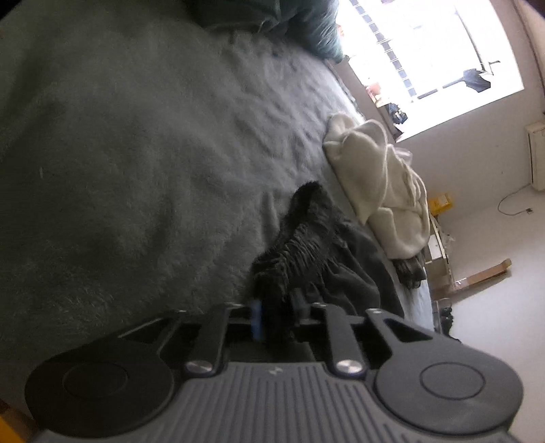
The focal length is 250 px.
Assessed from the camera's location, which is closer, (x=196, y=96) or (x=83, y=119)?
(x=83, y=119)

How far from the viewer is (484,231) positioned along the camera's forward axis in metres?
2.050

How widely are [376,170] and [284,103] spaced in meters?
0.214

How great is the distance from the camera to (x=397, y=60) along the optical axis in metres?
2.089

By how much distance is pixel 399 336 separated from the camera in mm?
75

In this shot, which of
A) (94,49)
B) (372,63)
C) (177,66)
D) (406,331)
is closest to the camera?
(406,331)

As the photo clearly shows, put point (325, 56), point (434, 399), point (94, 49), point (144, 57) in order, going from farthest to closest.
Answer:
point (325, 56), point (144, 57), point (94, 49), point (434, 399)

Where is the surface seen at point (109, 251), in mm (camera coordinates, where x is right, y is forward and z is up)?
(-76, 99, -8)

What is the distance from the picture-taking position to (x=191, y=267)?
13.3 cm

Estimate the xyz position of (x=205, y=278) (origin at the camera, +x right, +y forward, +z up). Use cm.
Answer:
(-3.9, 13.8, -2.5)

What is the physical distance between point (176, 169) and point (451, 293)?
2.512m

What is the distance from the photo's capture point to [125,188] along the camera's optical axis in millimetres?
112

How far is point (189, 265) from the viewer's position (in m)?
0.132

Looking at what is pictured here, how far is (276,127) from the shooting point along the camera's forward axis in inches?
12.17

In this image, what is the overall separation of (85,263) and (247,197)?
0.130 m

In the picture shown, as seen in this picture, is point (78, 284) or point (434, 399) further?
point (78, 284)

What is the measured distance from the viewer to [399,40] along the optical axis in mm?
1907

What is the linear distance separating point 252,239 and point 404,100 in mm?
3101

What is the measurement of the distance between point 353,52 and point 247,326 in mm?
2898

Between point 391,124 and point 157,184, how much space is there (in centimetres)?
252.3

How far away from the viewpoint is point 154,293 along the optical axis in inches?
4.40

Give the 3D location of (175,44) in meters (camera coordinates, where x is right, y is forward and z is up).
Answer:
(-0.100, 0.188, 0.189)
